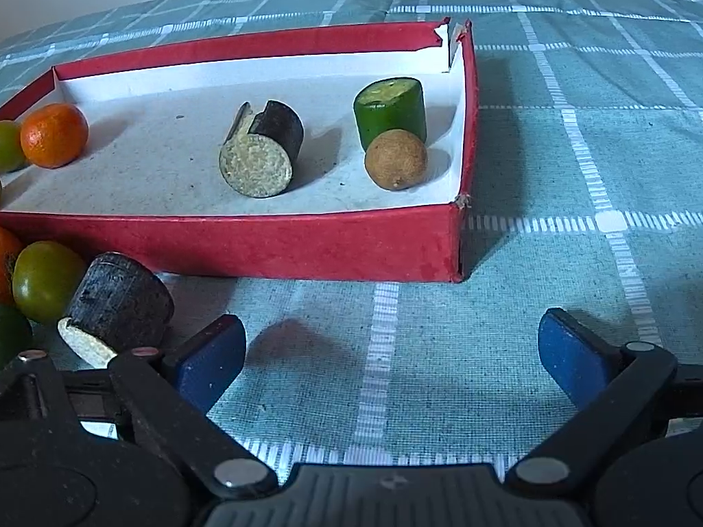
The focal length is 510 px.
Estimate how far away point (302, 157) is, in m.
0.255
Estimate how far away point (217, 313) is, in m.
0.176
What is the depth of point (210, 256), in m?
0.178
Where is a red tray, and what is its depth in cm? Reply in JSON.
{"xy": [288, 242], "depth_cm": 16.9}
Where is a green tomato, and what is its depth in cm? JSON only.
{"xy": [44, 281], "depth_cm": 15.6}
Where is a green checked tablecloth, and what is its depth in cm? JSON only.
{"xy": [672, 188], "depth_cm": 21.7}
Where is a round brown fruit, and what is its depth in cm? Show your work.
Location: (396, 159)
Opposite edges: (364, 160), (426, 160)
Apparent size = 426 - 364 = 62 px
Actual size ≈ 2.6 cm
Distance = focal length · actual size / apparent size = 510 · 2.6 / 62 = 21.4 cm
